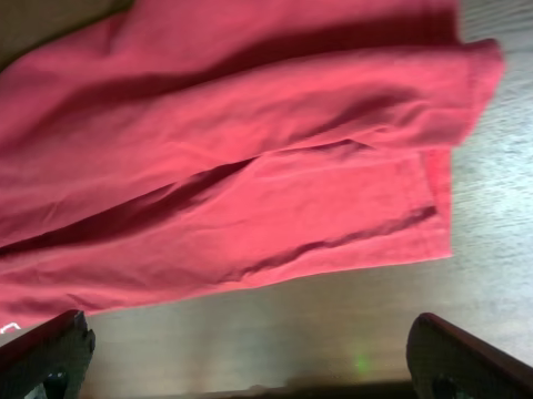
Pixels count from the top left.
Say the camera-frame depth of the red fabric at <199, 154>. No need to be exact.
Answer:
225 millimeters
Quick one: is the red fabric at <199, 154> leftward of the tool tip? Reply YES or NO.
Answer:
YES
